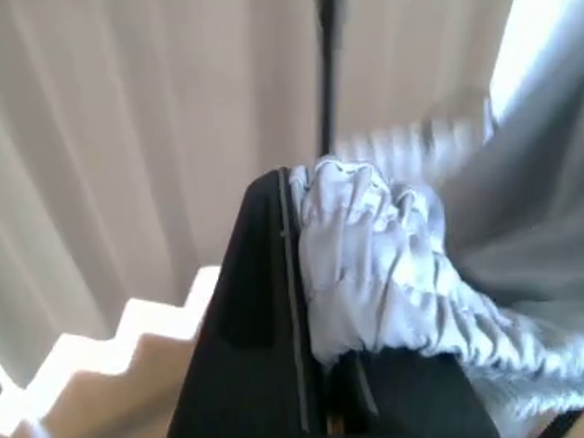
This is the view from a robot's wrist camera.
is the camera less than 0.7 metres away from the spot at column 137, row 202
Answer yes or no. no
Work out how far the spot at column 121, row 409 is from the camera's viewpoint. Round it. 1.05 metres
